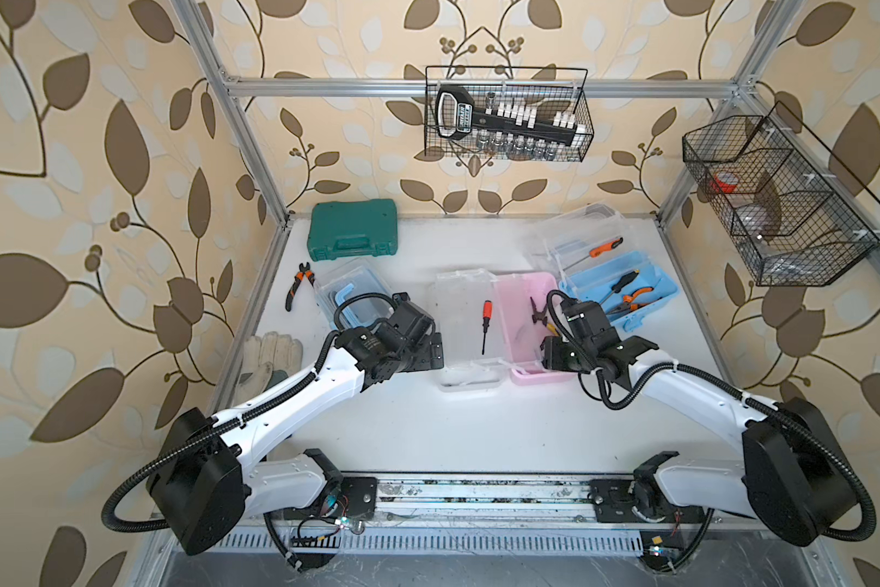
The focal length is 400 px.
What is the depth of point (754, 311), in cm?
91.2
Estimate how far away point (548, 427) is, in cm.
84.8
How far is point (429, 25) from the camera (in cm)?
84.2
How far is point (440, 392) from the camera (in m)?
0.890
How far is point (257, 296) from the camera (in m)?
1.109
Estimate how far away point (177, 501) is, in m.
0.421
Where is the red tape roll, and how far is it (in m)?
(725, 182), 0.820 m
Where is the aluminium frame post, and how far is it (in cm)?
(207, 37), 85.8 cm
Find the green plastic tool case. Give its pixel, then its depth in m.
(340, 229), 1.158 m
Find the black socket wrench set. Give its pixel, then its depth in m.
(505, 129), 0.867 m
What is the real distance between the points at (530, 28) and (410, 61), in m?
0.269
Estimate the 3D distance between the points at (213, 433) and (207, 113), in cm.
77.2
